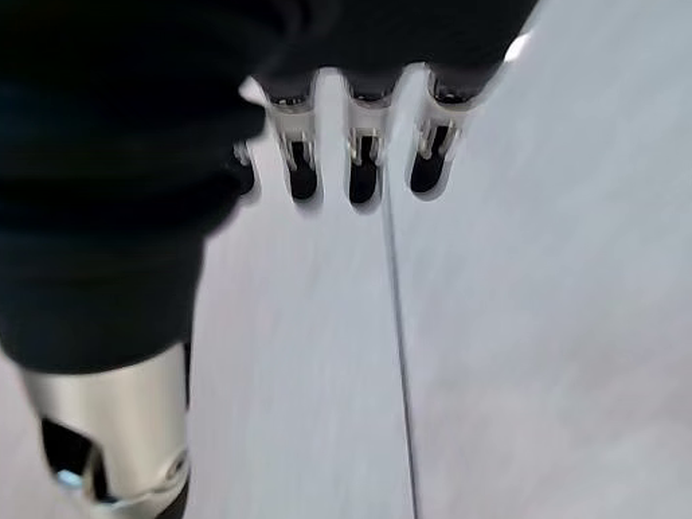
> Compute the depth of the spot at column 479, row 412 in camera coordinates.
46.3 cm.
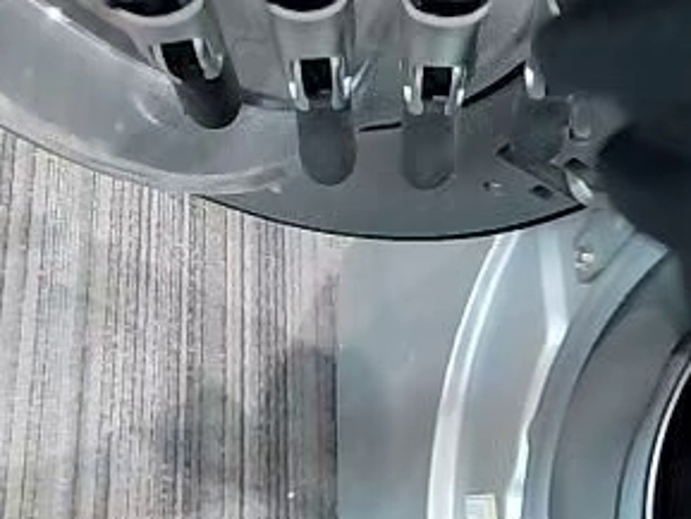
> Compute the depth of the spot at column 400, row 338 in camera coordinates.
52.7 cm.
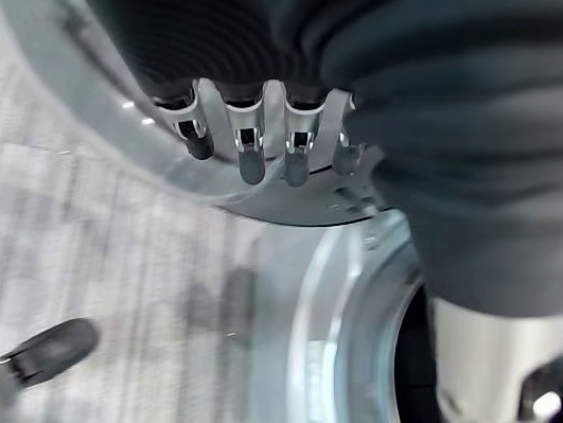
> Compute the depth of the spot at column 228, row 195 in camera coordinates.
28.5 cm.
